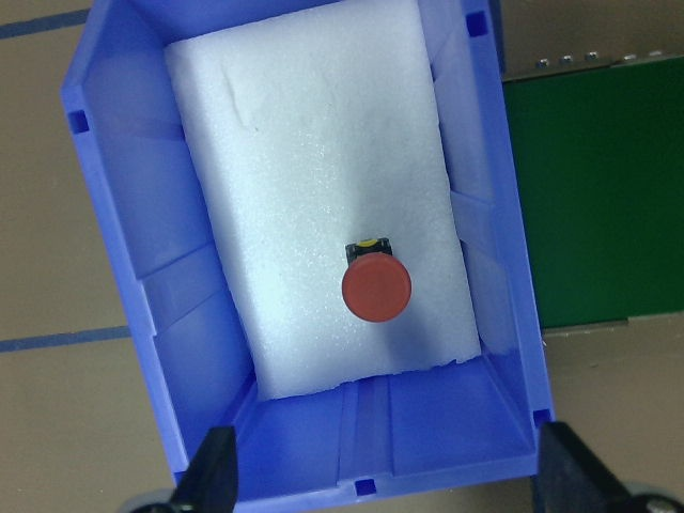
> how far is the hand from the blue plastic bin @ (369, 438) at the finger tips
14.0 cm.
